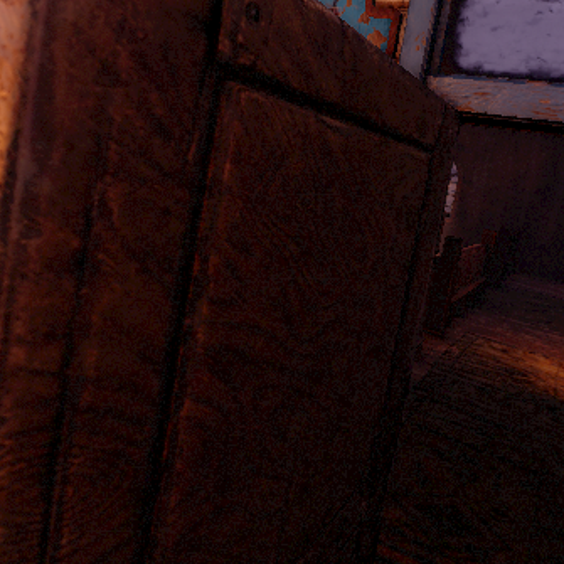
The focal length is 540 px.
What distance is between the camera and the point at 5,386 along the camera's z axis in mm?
543

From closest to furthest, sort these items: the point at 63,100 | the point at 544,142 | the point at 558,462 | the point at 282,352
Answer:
1. the point at 63,100
2. the point at 282,352
3. the point at 558,462
4. the point at 544,142

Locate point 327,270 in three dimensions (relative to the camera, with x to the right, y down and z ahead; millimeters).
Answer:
(97, -29, 1133)

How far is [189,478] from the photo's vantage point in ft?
2.88

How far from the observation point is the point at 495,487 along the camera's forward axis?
12.3 ft

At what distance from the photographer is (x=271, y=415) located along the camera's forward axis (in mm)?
1077

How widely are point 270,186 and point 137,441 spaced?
16.1 inches

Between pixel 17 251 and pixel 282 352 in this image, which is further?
pixel 282 352

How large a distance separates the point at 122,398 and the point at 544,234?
15.4 metres

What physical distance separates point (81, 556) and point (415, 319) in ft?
4.58

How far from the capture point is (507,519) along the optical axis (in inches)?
135

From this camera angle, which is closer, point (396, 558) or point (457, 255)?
point (396, 558)

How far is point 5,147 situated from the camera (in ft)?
1.61

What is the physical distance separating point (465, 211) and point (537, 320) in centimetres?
687

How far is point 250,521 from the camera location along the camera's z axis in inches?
43.9

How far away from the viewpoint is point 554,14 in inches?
194

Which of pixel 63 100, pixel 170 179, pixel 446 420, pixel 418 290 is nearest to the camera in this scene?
pixel 63 100

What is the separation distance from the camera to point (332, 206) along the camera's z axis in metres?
1.07

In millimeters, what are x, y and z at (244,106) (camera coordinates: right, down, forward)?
(-52, -249, 737)

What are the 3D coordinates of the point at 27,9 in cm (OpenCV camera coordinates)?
(-23, -24, 46)

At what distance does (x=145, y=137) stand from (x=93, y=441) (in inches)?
14.1

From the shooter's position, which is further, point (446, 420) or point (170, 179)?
point (446, 420)

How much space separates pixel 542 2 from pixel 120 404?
554cm
